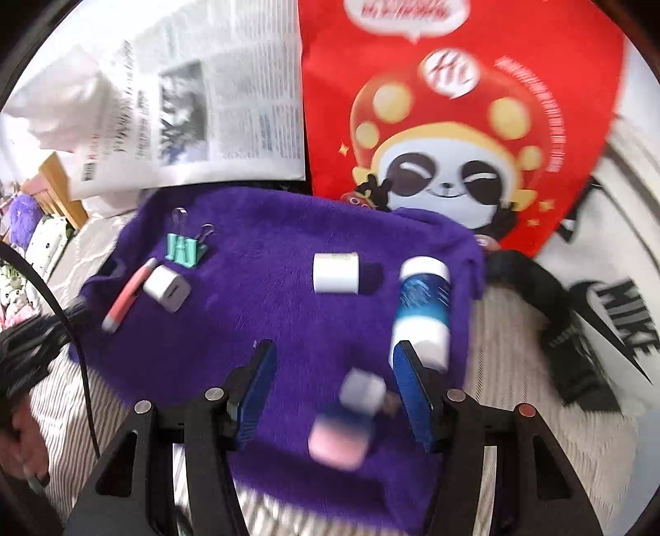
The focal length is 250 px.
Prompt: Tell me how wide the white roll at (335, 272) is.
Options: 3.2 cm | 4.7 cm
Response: 3.2 cm

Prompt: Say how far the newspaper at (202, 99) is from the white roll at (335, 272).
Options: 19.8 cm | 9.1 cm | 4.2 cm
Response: 19.8 cm

